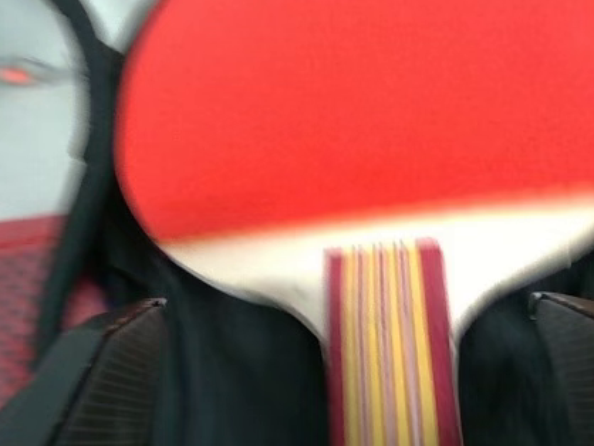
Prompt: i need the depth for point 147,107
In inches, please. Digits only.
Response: 6.6

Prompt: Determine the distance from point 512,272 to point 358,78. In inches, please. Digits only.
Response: 2.7

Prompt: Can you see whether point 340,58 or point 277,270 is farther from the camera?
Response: point 340,58

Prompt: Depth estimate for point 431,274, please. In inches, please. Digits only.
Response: 5.1

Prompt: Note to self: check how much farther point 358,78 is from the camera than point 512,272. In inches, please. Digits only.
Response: 1.3

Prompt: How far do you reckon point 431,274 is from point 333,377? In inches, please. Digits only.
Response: 1.3

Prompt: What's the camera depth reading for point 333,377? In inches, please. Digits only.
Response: 4.8

